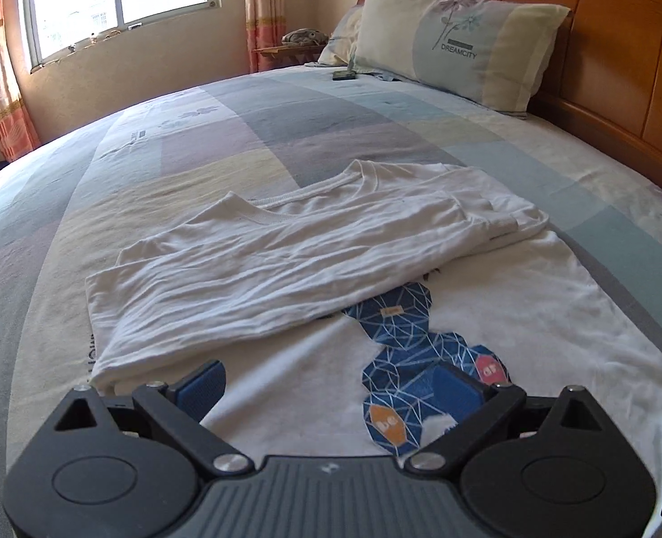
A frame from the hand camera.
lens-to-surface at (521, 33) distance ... 539 mm.
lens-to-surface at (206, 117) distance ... 678 mm.
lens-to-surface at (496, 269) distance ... 268 mm.
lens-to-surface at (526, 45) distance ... 551 mm.
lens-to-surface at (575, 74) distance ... 567 mm.
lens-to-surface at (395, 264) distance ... 256 mm.
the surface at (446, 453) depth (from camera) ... 59 mm.
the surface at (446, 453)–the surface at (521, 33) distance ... 869 mm.
